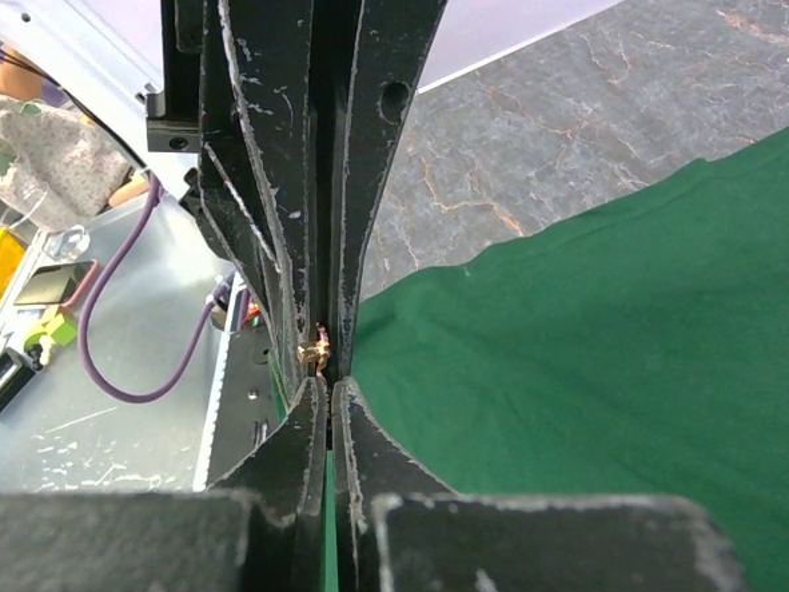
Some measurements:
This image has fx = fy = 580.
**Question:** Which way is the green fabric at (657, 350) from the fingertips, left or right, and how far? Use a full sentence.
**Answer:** The off-center distance of the green fabric at (657, 350) from the gripper centerline is 0.195 m right.

